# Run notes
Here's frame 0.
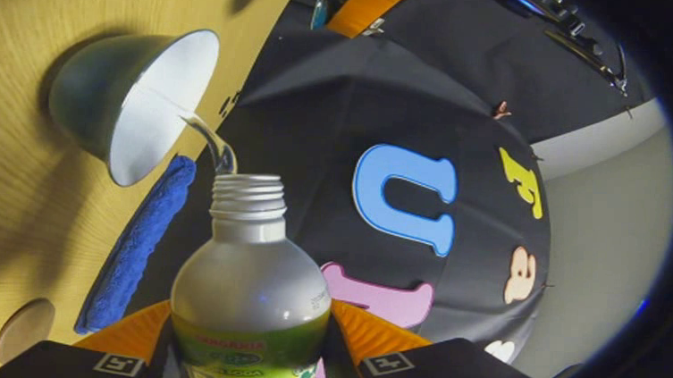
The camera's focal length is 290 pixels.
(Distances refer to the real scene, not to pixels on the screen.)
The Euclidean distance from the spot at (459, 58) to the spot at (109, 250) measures 86.0 cm.
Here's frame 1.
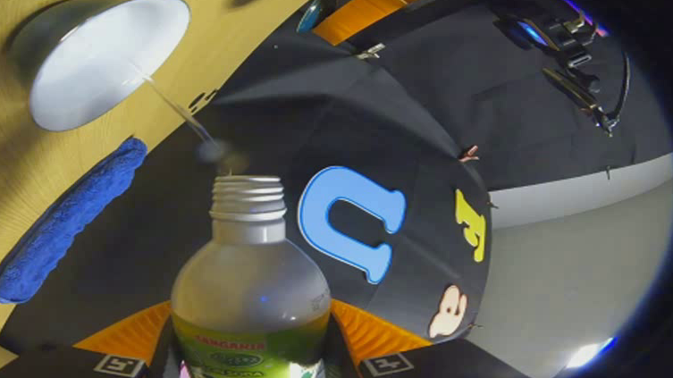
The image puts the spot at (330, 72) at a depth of 64.1 cm.
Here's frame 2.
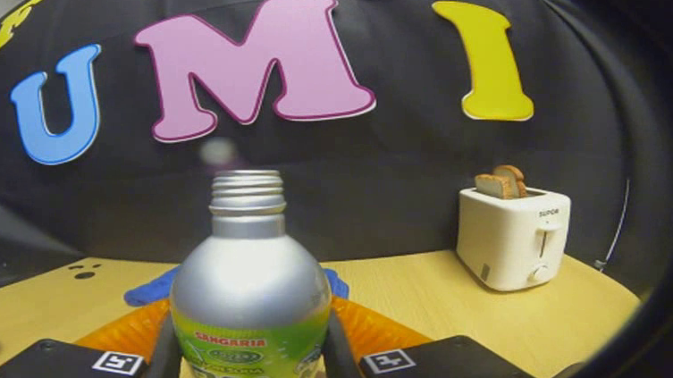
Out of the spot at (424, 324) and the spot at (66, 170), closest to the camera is the spot at (424, 324).
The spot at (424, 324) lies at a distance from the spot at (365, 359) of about 27.5 cm.
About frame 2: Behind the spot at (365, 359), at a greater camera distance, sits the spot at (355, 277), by 38.0 cm.
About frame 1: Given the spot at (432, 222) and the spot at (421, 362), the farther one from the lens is the spot at (432, 222).
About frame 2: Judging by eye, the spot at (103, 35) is 33.0 cm from the camera.
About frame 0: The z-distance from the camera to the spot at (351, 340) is 9.7 cm.
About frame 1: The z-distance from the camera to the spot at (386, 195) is 69.6 cm.
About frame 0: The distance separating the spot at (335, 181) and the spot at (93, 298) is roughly 50.9 cm.
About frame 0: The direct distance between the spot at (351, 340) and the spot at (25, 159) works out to 16.4 cm.
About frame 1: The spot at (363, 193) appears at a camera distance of 66.7 cm.
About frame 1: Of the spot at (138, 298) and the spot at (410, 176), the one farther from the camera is the spot at (410, 176).
